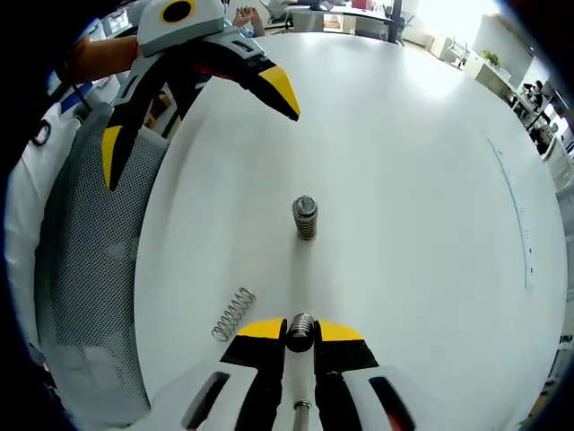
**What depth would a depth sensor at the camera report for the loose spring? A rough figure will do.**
Roughly 6 inches.

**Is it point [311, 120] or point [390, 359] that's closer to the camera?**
Point [390, 359] is in front.

